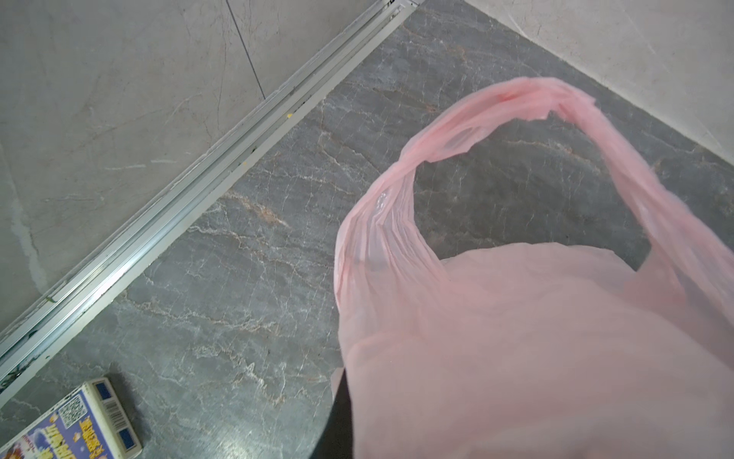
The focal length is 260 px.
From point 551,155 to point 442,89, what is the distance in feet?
0.463

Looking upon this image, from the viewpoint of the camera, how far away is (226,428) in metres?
0.195

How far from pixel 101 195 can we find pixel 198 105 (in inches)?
4.85

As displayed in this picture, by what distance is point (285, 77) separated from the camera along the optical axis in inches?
13.90

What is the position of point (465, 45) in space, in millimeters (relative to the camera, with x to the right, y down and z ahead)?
(126, -208, 332)

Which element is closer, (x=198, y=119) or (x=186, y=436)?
(x=186, y=436)

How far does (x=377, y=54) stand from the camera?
31.9 cm

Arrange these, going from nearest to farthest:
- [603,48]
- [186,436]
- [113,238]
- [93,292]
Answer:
1. [186,436]
2. [93,292]
3. [113,238]
4. [603,48]

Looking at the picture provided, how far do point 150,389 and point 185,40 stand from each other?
273 mm

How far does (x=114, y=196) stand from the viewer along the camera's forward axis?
26.0cm

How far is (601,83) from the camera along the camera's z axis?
32.7cm

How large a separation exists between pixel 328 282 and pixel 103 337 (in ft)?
0.606

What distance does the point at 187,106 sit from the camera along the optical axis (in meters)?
0.266

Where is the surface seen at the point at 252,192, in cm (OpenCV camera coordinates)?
(-11.3, -2.3, 25.4)

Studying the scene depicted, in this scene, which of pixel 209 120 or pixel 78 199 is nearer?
pixel 78 199

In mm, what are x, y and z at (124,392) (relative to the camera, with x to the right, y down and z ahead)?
(-186, 125, 198)

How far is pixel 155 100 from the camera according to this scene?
0.238m

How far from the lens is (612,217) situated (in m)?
0.268

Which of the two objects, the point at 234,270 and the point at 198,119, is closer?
the point at 234,270

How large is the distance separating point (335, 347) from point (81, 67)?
273mm

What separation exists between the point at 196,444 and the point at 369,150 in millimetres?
273

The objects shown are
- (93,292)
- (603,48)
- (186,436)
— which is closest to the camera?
(186,436)

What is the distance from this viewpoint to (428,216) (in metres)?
0.256
